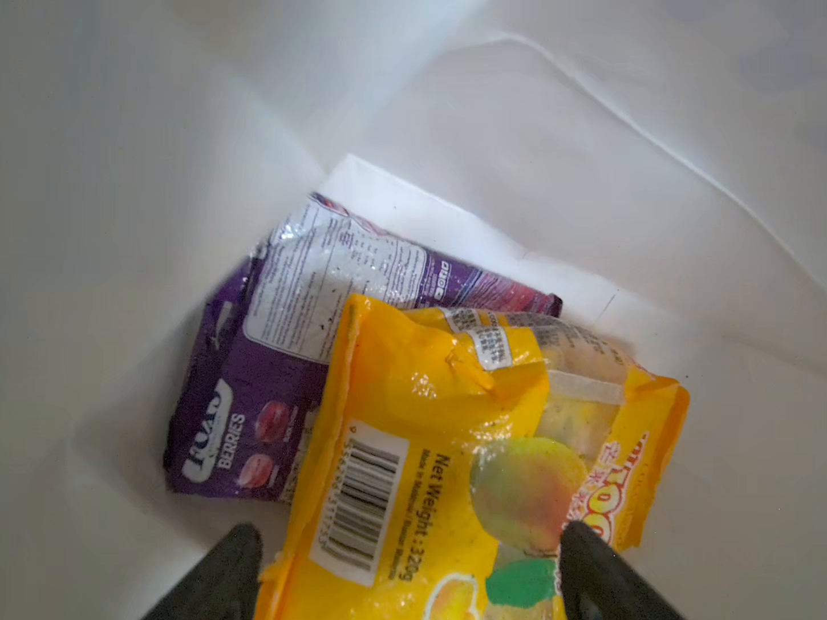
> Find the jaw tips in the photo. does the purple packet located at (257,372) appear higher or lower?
higher
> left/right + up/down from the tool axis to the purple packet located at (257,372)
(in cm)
left by 5.9 cm; up by 0.4 cm
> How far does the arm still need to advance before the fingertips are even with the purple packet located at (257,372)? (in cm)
approx. 6.9 cm
